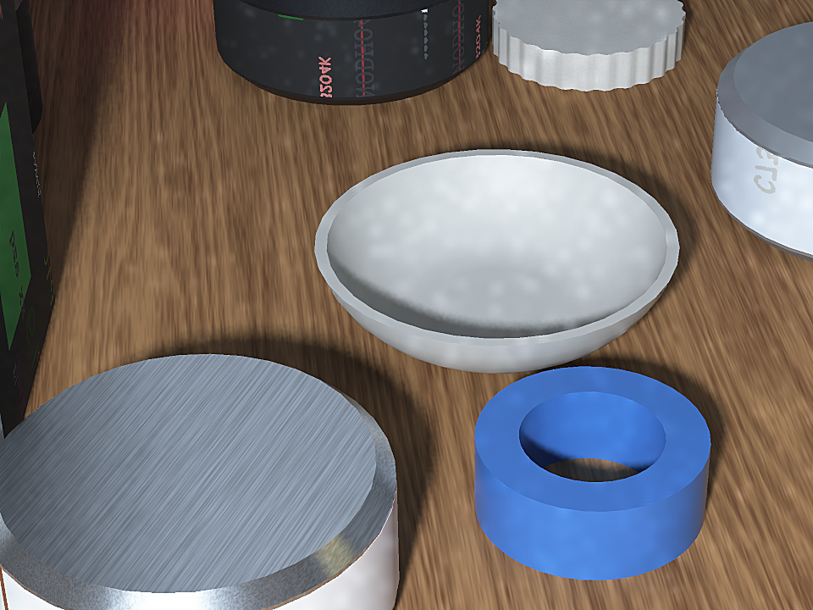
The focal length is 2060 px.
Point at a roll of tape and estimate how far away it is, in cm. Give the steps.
Pixel: (591, 512)
Edges: (474, 473), (708, 473)
Apparent size = 708 - 474 = 234 px
Actual size ≈ 5.0 cm
Depth = focal length · actual size / apparent size = 2060 · 5.0 / 234 = 44.0 cm
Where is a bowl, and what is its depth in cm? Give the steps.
Pixel: (496, 257)
Edges: (317, 261), (677, 261)
Apparent size = 677 - 317 = 360 px
Actual size ≈ 8.7 cm
Depth = focal length · actual size / apparent size = 2060 · 8.7 / 360 = 49.8 cm
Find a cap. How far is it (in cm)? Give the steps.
Pixel: (589, 41)
Edges: (493, 45), (683, 45)
Apparent size = 683 - 493 = 190 px
Actual size ≈ 5.8 cm
Depth = focal length · actual size / apparent size = 2060 · 5.8 / 190 = 62.9 cm
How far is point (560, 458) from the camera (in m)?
0.472
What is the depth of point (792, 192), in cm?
52.7
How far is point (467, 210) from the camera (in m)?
0.542
